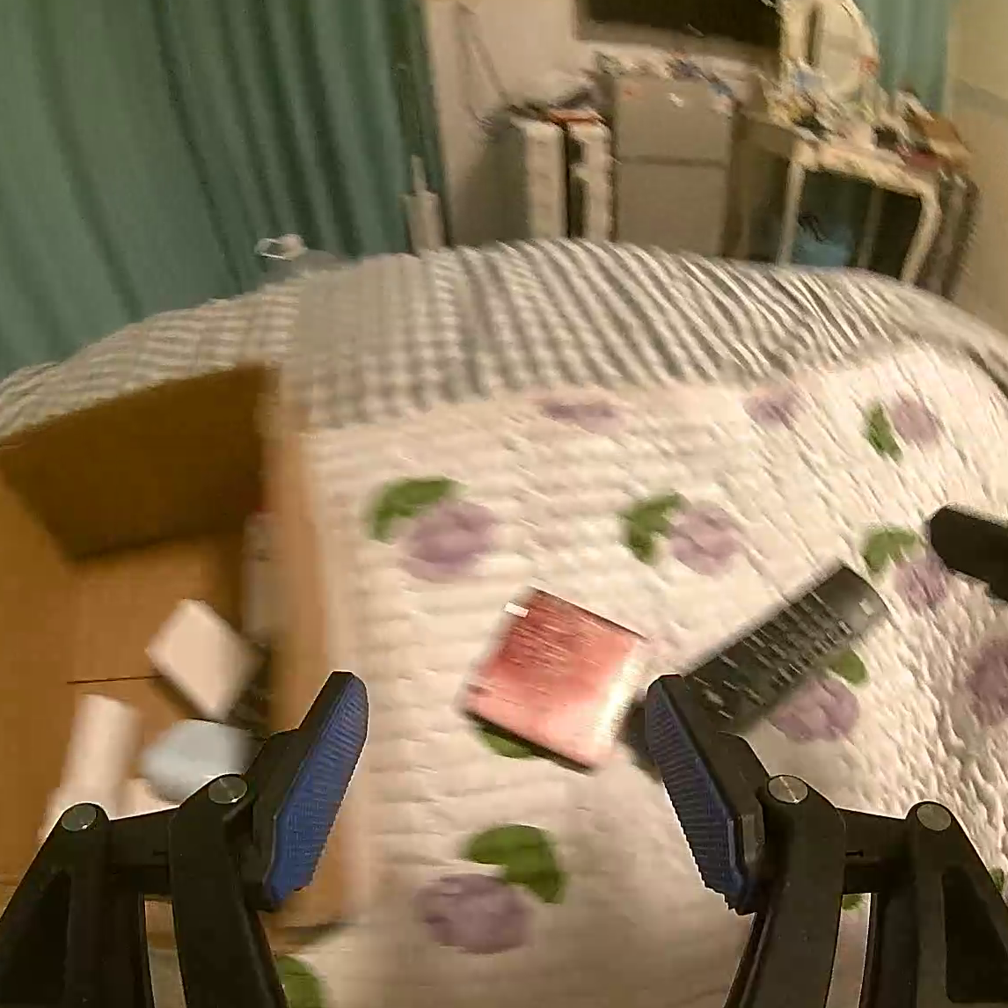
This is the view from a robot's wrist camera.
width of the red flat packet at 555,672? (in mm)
64 mm.

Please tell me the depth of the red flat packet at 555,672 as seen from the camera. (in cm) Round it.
23 cm.

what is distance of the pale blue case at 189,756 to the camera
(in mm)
181 mm.

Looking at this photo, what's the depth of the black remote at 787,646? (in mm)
230 mm.

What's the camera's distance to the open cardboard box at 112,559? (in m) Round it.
0.26 m.

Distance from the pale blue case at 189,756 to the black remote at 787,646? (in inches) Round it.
11 in.

